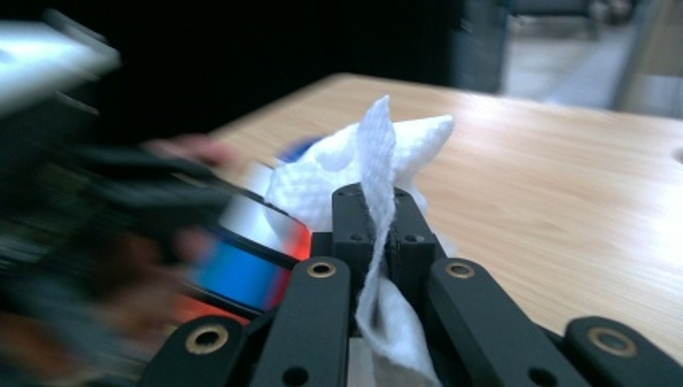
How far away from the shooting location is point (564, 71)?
2.240 m

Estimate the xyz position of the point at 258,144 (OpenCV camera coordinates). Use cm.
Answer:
(-11.7, -7.0, 50.0)

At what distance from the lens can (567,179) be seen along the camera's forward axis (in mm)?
334

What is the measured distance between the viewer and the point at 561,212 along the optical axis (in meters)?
0.299

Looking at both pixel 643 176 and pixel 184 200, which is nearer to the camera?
pixel 184 200

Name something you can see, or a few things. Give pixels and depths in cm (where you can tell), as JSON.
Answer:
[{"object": "white wipe", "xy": [372, 165]}, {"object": "cube", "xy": [250, 258], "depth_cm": 13.2}]

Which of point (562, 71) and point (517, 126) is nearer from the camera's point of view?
point (517, 126)

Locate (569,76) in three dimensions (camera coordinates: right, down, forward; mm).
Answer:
(1427, -727, 2165)

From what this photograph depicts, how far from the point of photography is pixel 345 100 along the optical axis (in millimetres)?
588

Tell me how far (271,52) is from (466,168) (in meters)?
0.964

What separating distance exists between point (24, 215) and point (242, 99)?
1.049m

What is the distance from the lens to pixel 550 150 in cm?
37.7

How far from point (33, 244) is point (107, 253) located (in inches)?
1.08

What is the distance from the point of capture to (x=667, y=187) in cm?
30.4

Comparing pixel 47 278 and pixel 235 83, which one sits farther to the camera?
pixel 235 83

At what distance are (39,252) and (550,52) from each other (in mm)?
3152

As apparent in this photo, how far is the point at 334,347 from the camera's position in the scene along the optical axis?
0.050m

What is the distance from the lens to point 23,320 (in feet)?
0.366
